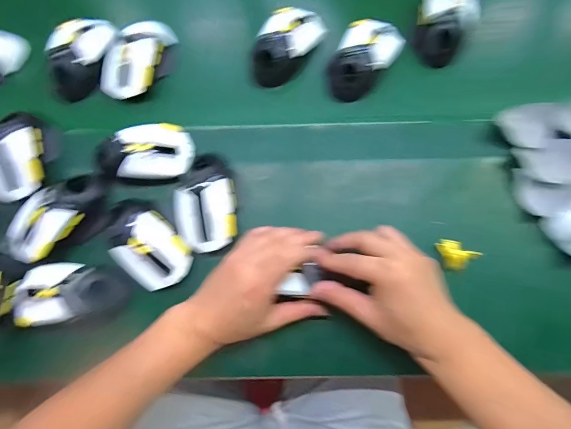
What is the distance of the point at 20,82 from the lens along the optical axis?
16.99 inches

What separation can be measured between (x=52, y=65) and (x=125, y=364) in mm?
381

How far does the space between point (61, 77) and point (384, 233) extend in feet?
1.49

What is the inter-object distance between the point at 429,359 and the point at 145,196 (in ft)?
1.17

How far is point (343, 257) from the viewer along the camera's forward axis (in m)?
0.31

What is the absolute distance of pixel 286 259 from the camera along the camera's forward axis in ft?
1.01

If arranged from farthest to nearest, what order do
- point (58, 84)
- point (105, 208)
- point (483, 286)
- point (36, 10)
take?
1. point (36, 10)
2. point (483, 286)
3. point (58, 84)
4. point (105, 208)

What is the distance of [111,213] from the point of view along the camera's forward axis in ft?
1.22

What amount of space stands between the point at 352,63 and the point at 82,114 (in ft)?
1.21

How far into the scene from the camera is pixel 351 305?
31.0 cm

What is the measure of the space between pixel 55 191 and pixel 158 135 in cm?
13.1

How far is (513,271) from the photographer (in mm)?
420

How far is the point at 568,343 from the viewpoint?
352 mm

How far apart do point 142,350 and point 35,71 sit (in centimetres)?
40.6

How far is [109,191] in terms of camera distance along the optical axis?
37.9 centimetres

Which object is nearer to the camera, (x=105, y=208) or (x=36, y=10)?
(x=105, y=208)

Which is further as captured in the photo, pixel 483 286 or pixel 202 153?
pixel 483 286

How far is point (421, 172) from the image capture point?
1.311 feet

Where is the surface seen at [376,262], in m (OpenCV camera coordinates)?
(0.086, 0.045, 0.294)

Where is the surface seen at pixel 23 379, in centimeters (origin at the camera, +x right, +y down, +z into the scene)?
(-31.9, 20.0, 38.1)

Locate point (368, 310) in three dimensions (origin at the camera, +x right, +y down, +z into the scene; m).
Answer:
(0.081, 0.093, 0.304)

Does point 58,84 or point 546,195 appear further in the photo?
point 58,84

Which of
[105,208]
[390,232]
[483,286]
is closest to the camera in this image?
[390,232]
